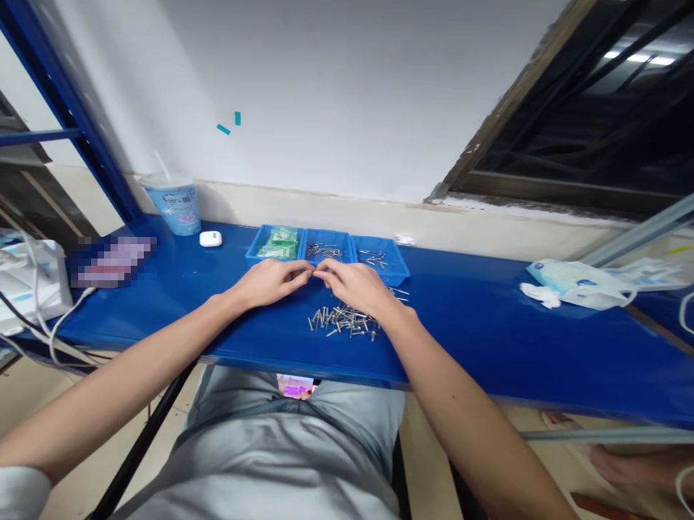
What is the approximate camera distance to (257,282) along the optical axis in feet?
0.979

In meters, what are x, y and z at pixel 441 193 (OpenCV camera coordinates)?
(0.195, -0.188, 0.529)

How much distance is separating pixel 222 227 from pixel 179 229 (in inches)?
5.05

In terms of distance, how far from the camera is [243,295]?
0.290m

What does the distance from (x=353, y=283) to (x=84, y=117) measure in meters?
0.584

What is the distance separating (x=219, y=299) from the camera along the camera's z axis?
290mm

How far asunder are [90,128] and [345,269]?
1.826 feet

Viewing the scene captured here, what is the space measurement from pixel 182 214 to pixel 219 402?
47.7 centimetres

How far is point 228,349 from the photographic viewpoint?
0.282 meters

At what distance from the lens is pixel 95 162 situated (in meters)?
0.364

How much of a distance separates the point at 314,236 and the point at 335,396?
446 millimetres

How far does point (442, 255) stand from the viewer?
24.21 inches

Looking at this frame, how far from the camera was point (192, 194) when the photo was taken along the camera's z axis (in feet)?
1.291

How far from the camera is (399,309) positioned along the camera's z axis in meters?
0.328

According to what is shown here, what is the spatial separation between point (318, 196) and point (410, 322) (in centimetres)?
37.5

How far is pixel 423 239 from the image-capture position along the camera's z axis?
61.2 cm

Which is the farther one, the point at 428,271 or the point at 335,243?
the point at 428,271

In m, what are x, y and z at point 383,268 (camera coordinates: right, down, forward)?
(0.070, 0.024, 0.485)

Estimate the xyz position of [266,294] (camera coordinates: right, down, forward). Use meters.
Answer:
(-0.113, 0.064, 0.304)
